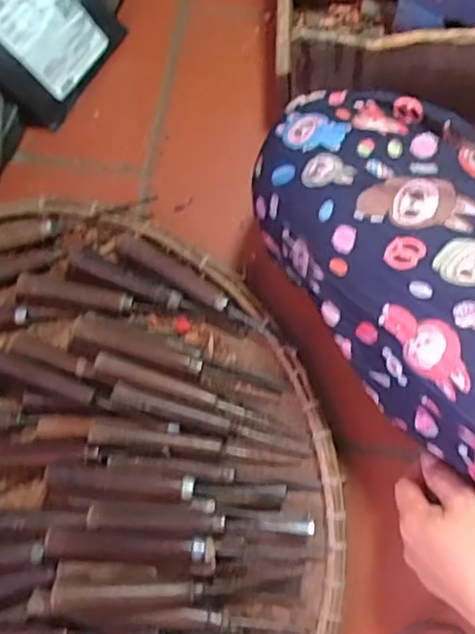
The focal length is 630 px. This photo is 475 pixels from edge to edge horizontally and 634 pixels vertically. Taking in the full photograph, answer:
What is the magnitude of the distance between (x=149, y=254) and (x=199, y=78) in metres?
0.186

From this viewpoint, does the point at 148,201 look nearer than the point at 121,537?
No

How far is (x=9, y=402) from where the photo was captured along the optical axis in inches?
21.38

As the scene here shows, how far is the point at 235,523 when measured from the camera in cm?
49.1

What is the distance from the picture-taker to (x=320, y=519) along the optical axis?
49.2cm

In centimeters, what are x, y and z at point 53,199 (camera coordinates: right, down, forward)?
(-16.3, -10.5, 55.9)

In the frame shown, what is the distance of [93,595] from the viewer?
0.457 meters

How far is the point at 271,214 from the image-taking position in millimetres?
435

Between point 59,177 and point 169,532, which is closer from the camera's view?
point 169,532

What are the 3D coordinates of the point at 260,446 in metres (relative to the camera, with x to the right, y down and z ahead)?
(0.019, 0.105, 0.515)

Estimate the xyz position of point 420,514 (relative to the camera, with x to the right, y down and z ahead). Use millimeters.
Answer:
(114, 122, 391)

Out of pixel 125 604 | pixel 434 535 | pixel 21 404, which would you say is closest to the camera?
pixel 434 535

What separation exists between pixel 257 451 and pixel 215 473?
0.128ft

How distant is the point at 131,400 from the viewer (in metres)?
0.509

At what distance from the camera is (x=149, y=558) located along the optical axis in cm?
47.4

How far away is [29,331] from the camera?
1.831 feet

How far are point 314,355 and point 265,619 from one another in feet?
0.676

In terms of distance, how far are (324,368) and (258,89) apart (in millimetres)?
270

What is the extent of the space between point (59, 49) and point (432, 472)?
47.7cm

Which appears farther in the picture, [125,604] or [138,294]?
[138,294]

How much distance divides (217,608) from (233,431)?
5.11 inches

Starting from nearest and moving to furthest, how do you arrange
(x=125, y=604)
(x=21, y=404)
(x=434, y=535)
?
(x=434, y=535), (x=125, y=604), (x=21, y=404)

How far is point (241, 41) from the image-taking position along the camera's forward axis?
592 millimetres
